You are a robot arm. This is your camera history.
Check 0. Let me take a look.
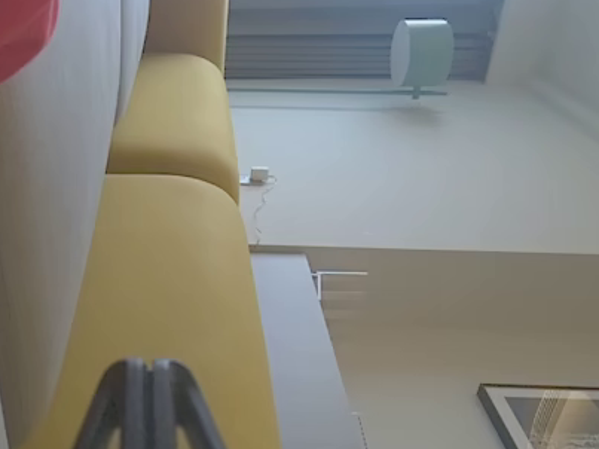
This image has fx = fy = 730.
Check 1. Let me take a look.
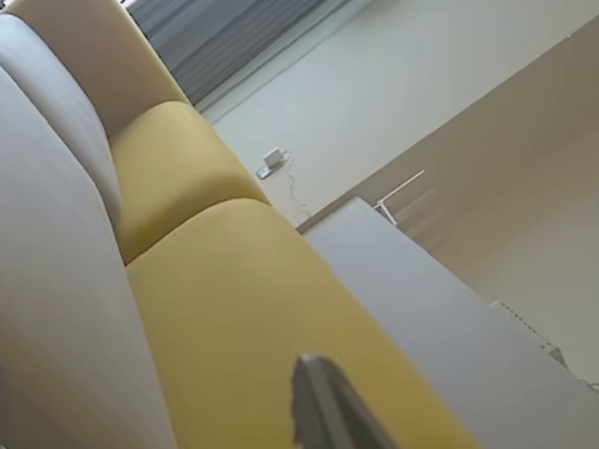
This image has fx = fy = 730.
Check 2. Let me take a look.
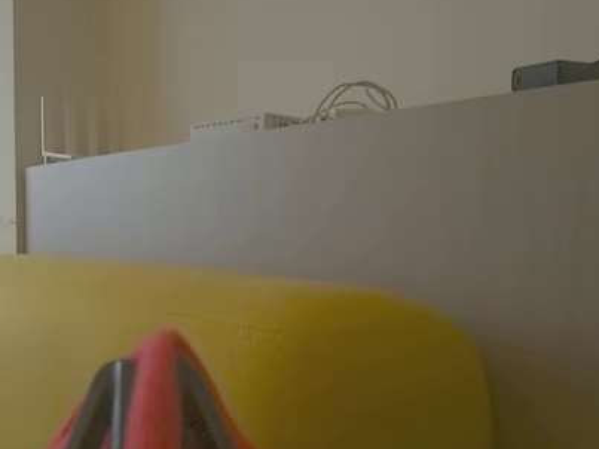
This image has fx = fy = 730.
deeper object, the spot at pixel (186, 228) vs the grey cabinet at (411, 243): spot at pixel (186, 228)
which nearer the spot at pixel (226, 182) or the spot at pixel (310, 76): spot at pixel (226, 182)
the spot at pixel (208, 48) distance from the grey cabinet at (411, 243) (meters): 0.8
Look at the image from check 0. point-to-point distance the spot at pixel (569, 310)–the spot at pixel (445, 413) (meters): 0.6
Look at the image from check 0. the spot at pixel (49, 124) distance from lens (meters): 0.8
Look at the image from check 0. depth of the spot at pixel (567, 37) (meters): 3.4
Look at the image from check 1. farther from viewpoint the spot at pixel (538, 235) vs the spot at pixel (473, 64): spot at pixel (473, 64)
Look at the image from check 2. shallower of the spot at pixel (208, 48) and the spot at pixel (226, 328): spot at pixel (226, 328)
